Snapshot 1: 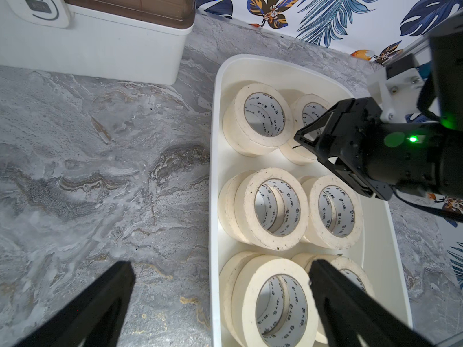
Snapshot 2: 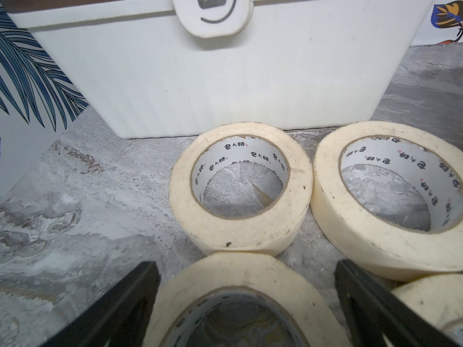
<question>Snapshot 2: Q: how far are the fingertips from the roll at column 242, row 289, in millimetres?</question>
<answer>About 19 mm</answer>
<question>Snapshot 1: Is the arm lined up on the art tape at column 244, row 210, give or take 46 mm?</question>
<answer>Nope</answer>
